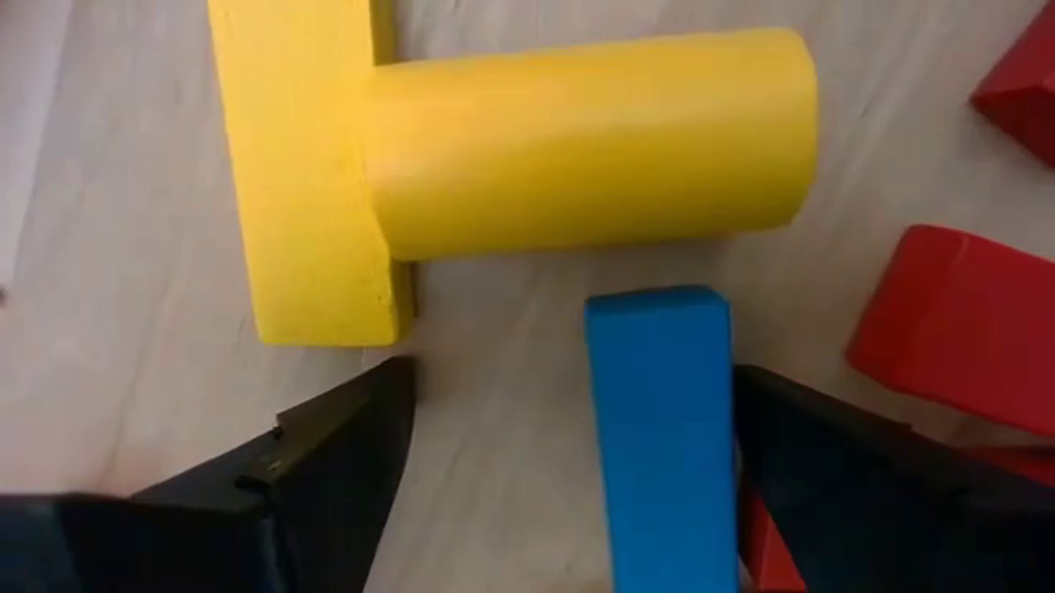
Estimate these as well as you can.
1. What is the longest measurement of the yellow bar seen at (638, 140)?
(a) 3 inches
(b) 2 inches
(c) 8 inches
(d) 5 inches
(b)
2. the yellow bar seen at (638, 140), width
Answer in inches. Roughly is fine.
1 inch
